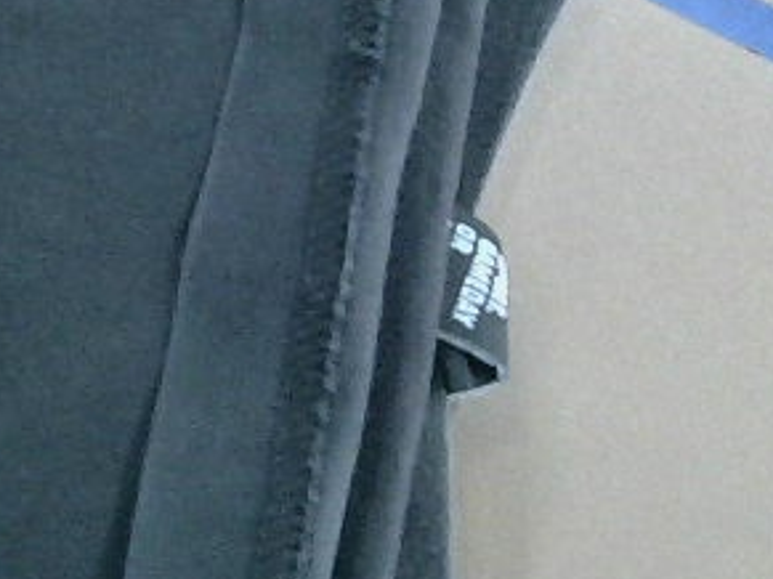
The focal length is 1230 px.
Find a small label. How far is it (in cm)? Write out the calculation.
Position in the image: (476, 269)
Endpoints: (471, 389), (476, 219)
Size in the image = √((476 − 471)² + (389 − 219)²) = 170 px
Real size ≈ 2.6 cm
Distance = focal length × real size ÷ size in the image = 1230 × 2.6 ÷ 170 = 18.8 cm
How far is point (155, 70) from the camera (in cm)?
17.7
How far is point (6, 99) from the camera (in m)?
0.17
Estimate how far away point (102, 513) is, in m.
0.16
